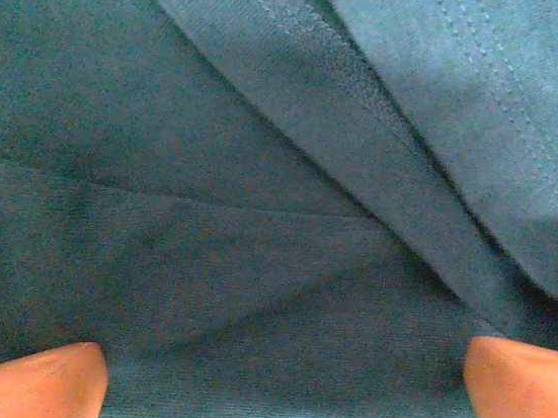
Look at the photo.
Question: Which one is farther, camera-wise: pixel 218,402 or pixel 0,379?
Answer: pixel 218,402

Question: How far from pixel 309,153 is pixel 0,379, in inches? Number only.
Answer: 3.0

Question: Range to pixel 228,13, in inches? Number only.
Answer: 3.4

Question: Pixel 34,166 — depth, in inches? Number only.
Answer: 3.4

